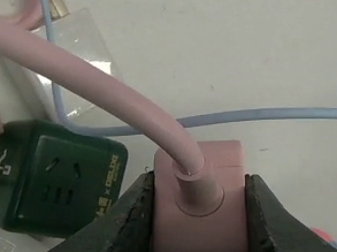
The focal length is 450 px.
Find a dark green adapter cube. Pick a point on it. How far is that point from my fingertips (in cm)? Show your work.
Where the fingertips would meet: pixel (204, 181), depth ~ 14.8 cm
Dark green adapter cube: pixel (50, 178), depth ~ 22.3 cm
Forward = object depth - fingertip depth = 22.3 - 14.8 = 7.5 cm
Right of the fingertips ~ -8.1 cm
Down from the fingertips ~ 1.1 cm
Straight-line distance = sqrt(forward**2 + right**2 + down**2) = sqrt(7.5**2 + (-8.1)**2 + 1.1**2) = 11.1 cm
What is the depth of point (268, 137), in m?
0.42
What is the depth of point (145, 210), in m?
0.12
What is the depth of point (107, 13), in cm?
31.2
